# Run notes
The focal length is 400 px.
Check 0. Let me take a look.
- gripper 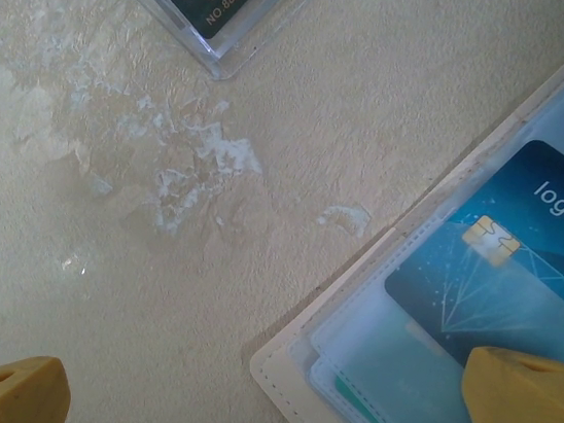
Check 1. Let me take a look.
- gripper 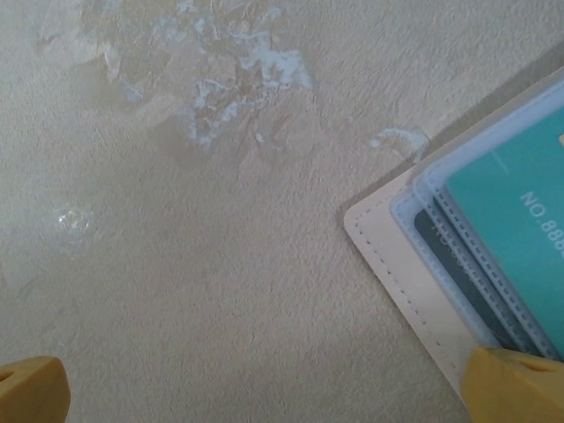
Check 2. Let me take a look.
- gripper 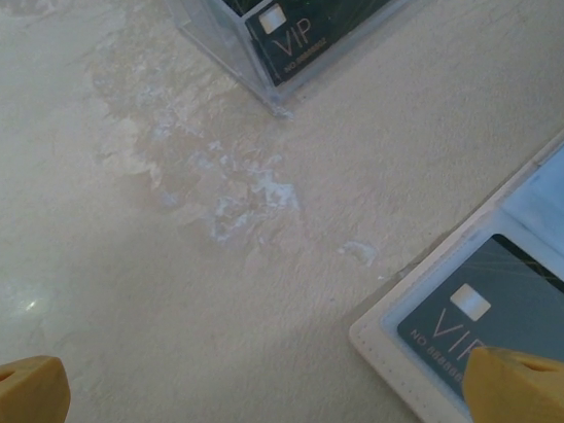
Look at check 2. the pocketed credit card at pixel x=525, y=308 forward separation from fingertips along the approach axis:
4.1 centimetres.
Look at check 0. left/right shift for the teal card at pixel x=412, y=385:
Right: 3.8 centimetres.
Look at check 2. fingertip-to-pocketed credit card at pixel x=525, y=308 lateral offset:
Right: 9.0 centimetres.
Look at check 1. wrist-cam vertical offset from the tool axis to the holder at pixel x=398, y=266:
Up: 1.6 centimetres.
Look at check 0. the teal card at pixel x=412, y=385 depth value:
10.0 centimetres.
